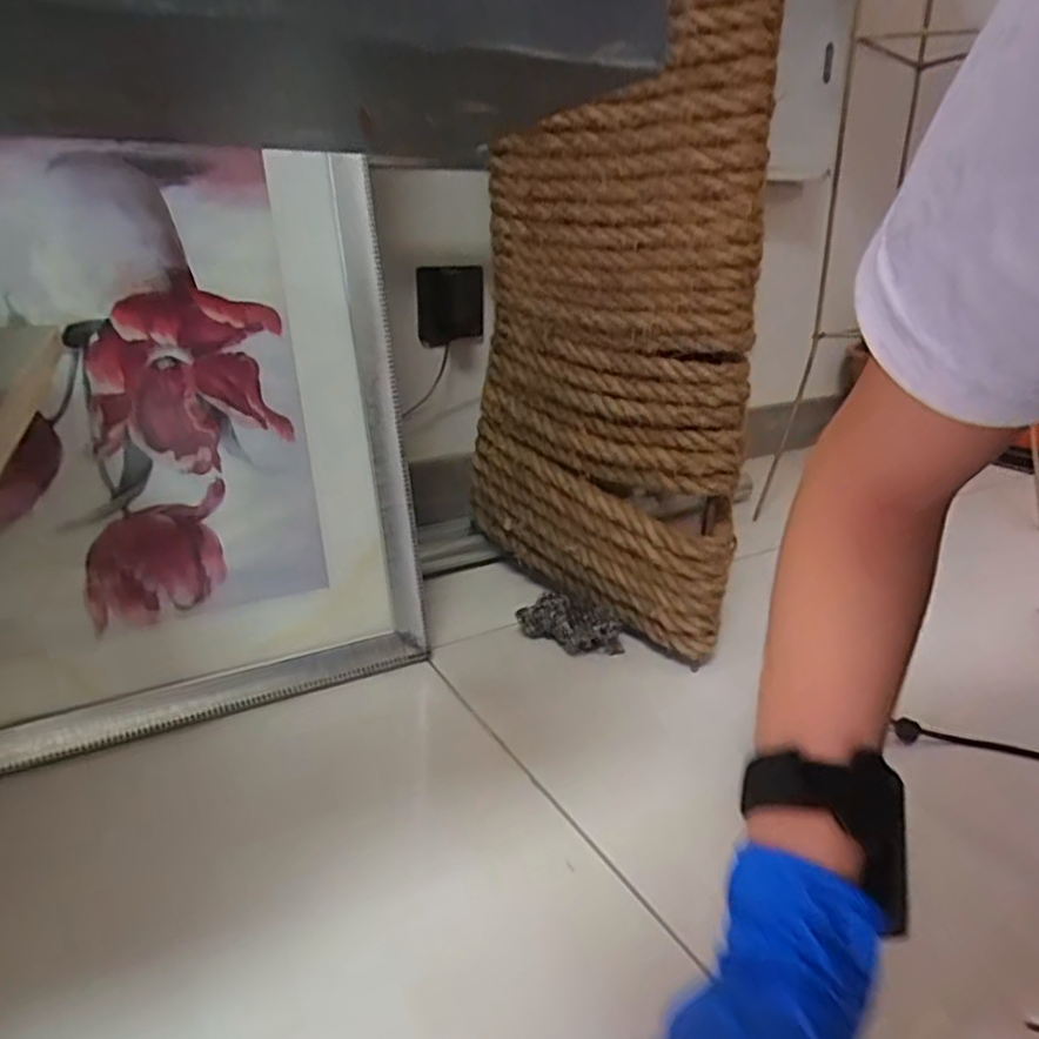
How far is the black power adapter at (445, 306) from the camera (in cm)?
93.9
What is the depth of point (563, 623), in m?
0.685
